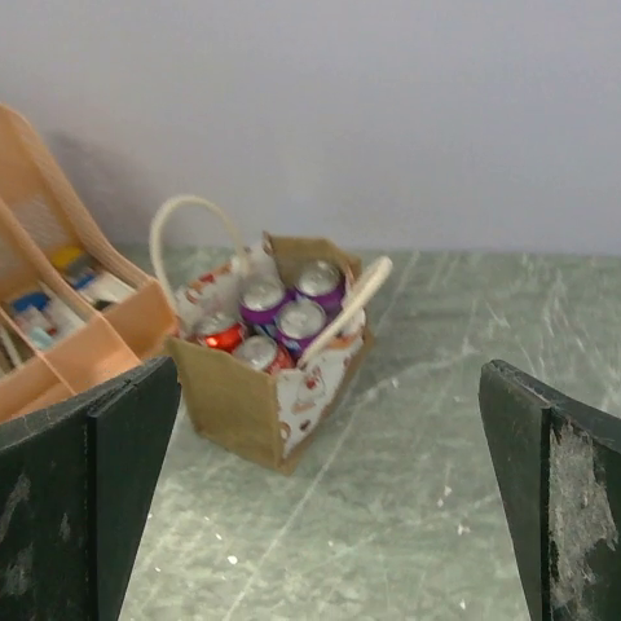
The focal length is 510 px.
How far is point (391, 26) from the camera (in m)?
0.569
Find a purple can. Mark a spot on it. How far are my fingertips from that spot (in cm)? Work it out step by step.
Where the fingertips would meet: pixel (336, 364), depth ≈ 14.9 cm
Purple can: pixel (321, 283), depth ≈ 59.4 cm
Forward = object depth - fingertip depth = 59.4 - 14.9 = 44.5 cm
Right of the fingertips ≈ -2.7 cm
Down from the fingertips ≈ -4.4 cm
Straight-line distance = √(forward² + right² + down²) = √(44.5² + (-2.7)² + (-4.4)²) = 44.8 cm
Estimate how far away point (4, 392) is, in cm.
58.0
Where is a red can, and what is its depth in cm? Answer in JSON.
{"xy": [217, 330], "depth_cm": 55.2}
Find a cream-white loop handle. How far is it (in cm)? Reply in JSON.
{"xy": [243, 259], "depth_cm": 59.0}
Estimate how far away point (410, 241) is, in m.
0.791
